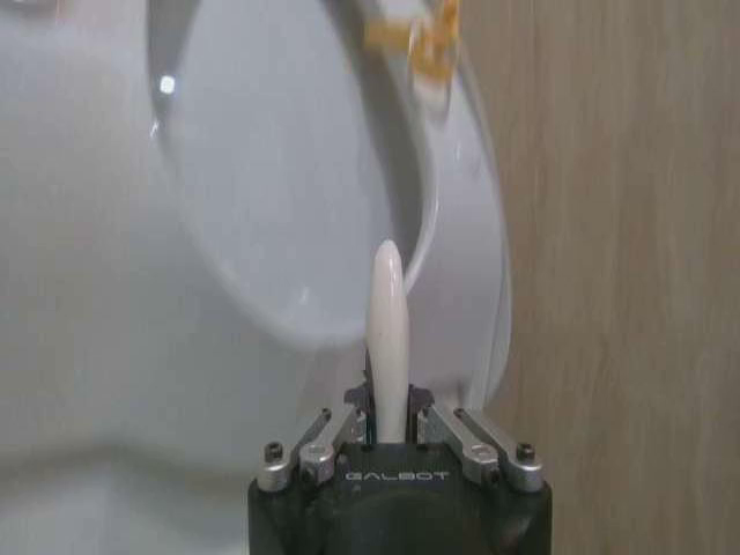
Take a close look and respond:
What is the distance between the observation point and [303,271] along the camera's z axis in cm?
31.6

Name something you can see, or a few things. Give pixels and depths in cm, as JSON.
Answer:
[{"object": "toilet brush", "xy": [386, 335], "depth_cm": 19.3}]

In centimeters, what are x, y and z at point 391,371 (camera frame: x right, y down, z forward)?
(0.9, 3.4, 18.9)

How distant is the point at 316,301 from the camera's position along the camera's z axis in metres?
0.32

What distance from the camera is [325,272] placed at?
1.079ft

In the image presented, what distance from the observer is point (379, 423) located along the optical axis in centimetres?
18.4

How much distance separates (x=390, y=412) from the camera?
0.18 m

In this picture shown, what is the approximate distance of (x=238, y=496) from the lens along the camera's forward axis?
0.24 meters

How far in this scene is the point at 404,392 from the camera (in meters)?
0.19

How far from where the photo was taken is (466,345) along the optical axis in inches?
12.41
